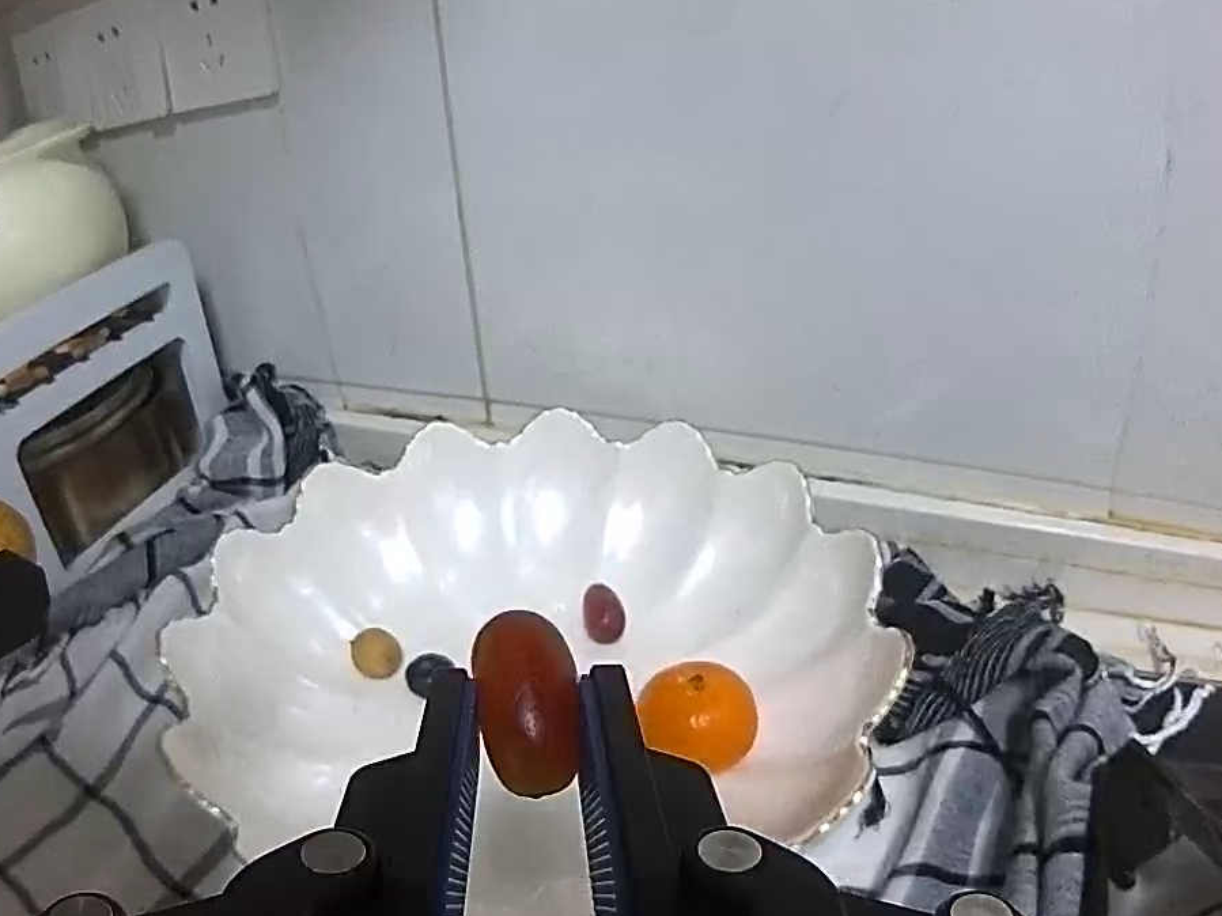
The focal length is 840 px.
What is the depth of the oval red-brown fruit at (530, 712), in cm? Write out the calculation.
Actual size ≈ 2.9 cm
Endpoints: (515, 611), (543, 797)
Size in pixels = √((543 − 515)² + (797 − 611)²) = 188 px
Depth = focal length × actual size ÷ size in pixels = 840 × 2.9 ÷ 188 = 13.0 cm
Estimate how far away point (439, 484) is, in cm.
41.2
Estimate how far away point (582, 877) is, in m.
0.27
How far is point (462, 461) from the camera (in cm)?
41.6
